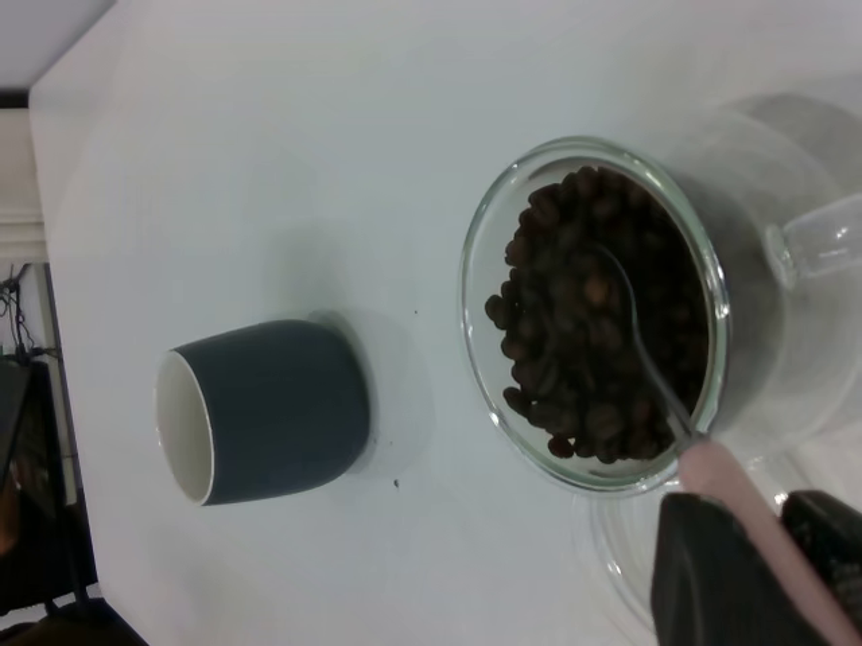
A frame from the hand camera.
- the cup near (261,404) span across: 11 cm
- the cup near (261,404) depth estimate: 39 cm
